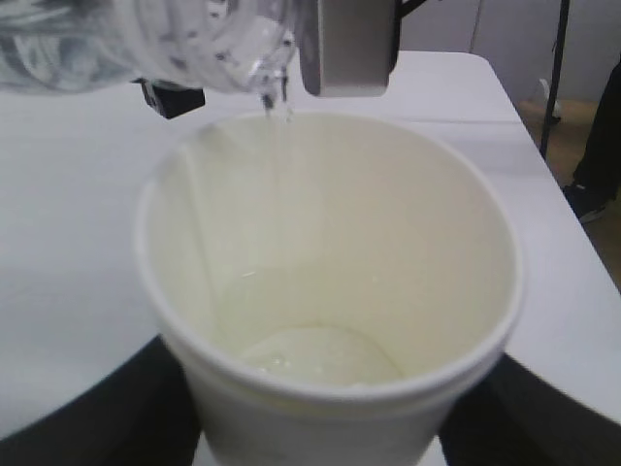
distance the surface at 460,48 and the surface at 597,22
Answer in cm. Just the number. 47.6
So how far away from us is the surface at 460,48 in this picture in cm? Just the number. 169.1
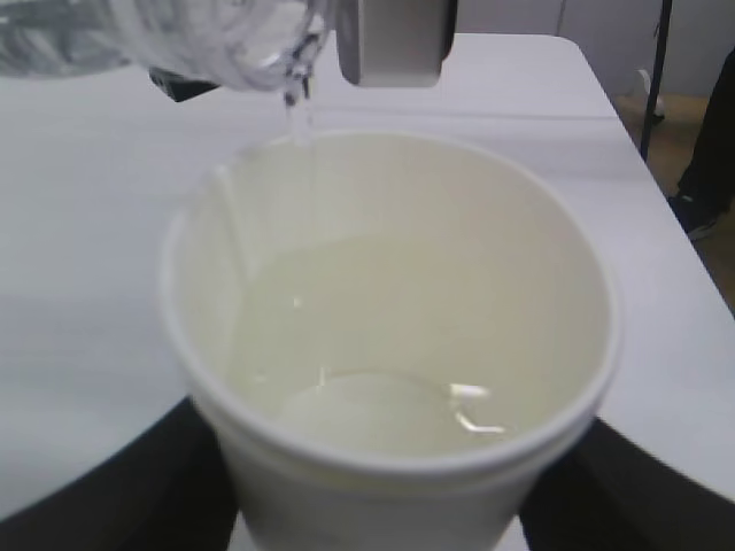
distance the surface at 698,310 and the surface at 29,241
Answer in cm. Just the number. 31.7
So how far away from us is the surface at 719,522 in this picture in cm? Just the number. 6.1
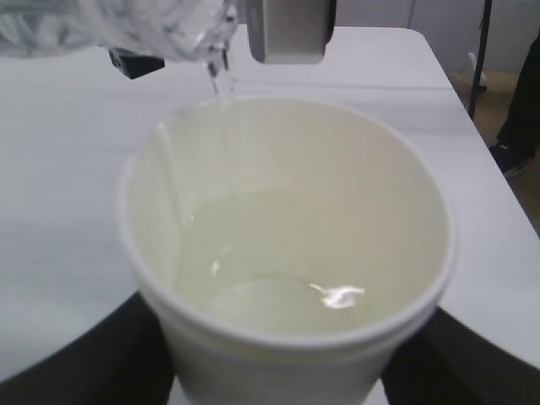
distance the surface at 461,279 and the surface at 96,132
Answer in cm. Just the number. 28.2
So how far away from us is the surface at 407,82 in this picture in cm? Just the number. 39.5
